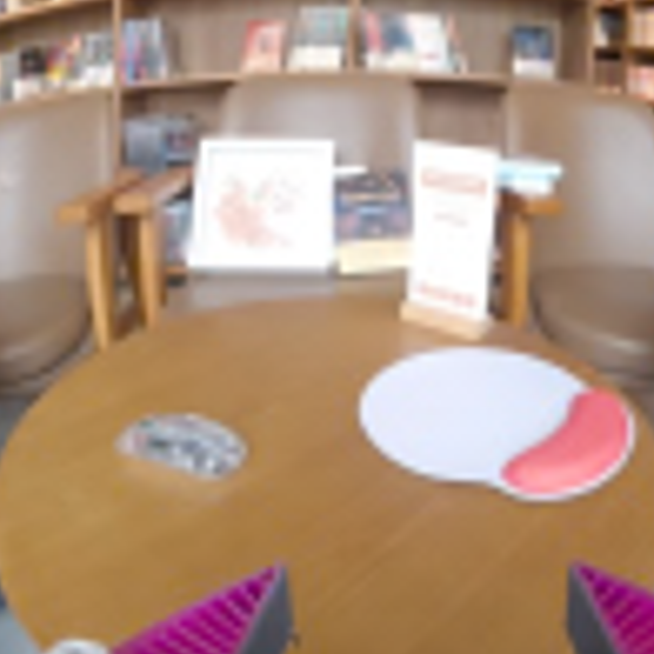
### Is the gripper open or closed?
It is open.

### distance from the round wooden table at (x=357, y=577) to the spot at (x=563, y=443)?
214 mm

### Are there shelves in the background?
Yes, with books on them.

### What is the depth value of the spot at (x=256, y=630)?
119 mm

### Compare the depth of the spot at (x=570, y=397) and the spot at (x=430, y=63). Which is farther?
the spot at (x=430, y=63)

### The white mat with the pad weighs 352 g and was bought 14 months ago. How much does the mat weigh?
The mat weighs 352 g.

### The spot at (x=563, y=443) farther than the round wooden table at (x=357, y=577) by?
95 mm

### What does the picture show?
A gripper with purple ribbed fingers faces a round wooden table holding a white mat with a pink-red pad, a small patterned rounded object and a standing sign, with chairs and bookshelves behind.

